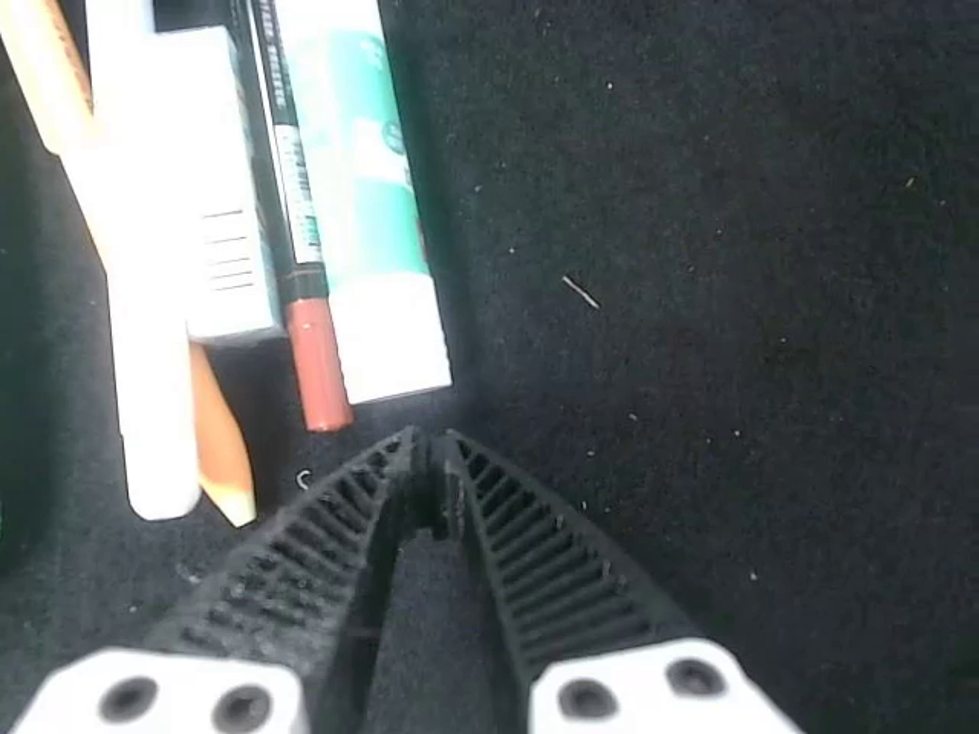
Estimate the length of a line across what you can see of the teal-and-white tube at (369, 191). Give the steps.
True size ≈ 1.9 cm
Endpoints: (314, 202), (410, 184)
Apparent size = √((410 - 314)² + (202 - 184)²) = 98 px
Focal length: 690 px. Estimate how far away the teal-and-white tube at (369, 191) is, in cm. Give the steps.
Depth = focal length × true size / apparent size = 690 × 1.9 / 98 = 13.4 cm
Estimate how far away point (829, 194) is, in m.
0.141
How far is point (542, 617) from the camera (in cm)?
8.8
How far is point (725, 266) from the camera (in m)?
0.141
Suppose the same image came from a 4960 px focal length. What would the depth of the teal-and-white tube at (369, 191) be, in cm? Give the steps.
Depth = focal length × true size / apparent size = 4960 × 1.9 / 98 = 96.2 cm
